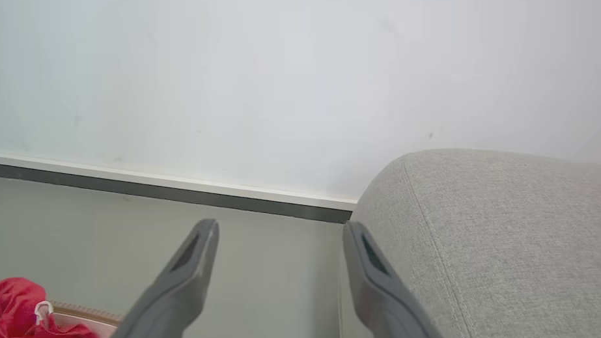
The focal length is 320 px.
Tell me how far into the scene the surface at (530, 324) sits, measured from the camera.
around 19.5cm
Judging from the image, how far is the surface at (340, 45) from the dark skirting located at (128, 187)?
around 59.2cm
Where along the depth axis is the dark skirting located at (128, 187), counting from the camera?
around 77.3cm
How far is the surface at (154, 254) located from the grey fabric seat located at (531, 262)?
around 63.0cm
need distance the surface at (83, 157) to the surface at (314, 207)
around 56.9cm
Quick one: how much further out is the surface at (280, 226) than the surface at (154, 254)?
around 12.1cm
